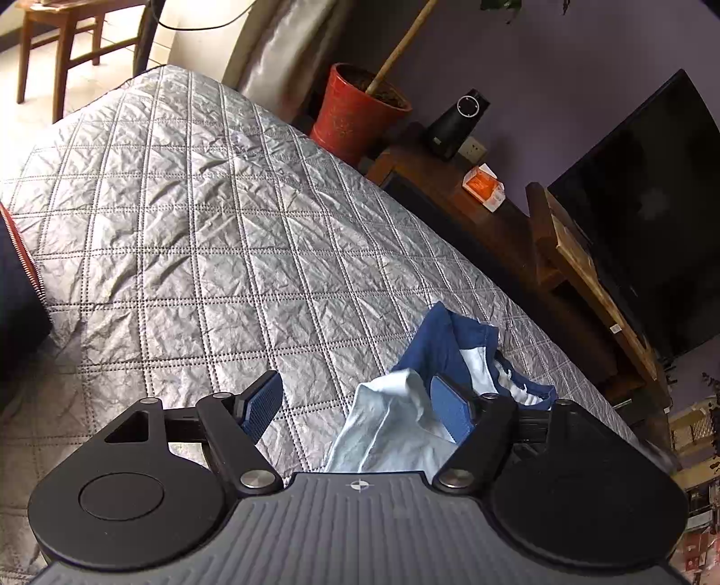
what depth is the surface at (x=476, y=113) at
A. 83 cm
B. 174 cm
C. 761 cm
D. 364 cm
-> A
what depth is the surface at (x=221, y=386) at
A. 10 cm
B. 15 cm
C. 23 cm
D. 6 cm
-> C
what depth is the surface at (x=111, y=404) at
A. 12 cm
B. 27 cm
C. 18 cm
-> C
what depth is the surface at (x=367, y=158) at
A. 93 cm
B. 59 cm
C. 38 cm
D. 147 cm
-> A
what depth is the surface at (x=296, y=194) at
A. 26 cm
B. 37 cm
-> B
